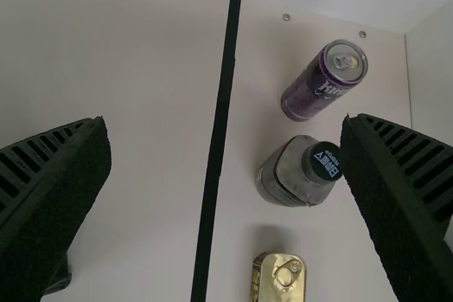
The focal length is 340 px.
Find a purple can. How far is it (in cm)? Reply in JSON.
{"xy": [318, 82], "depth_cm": 39.6}
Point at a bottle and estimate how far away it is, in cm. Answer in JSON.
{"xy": [297, 173], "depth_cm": 34.0}
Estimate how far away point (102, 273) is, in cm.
38.9
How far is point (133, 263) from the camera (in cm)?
39.9
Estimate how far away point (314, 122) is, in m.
0.515
